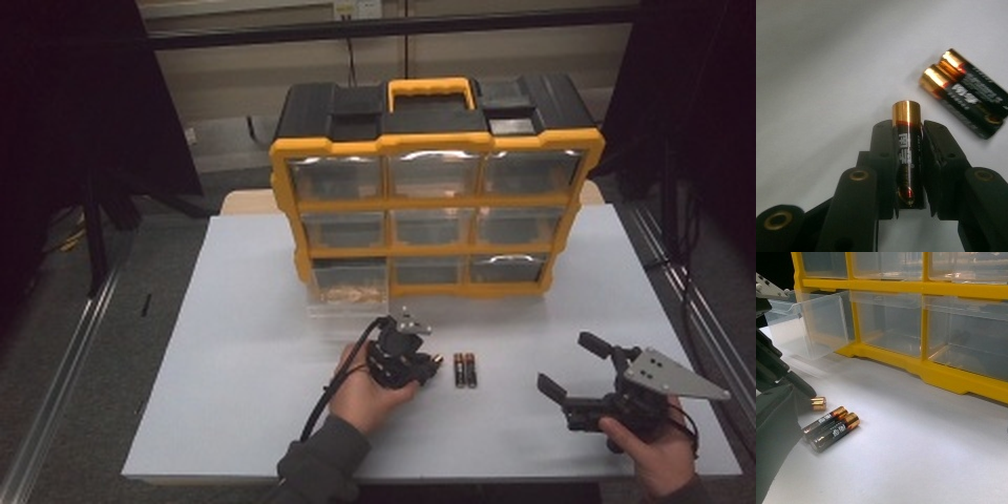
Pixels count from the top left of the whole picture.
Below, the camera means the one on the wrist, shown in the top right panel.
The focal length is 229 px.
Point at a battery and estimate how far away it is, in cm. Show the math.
Pixel: (906, 152)
Edges: (906, 101), (910, 208)
Apparent span = sqrt((910 - 906)^2 + (208 - 101)^2) = 107 px
Actual span: about 4.3 cm
Distance = focal length * actual span / apparent span = 229 * 4.3 / 107 = 9.2 cm
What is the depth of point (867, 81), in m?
0.131
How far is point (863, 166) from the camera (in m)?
0.074
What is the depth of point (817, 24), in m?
0.140
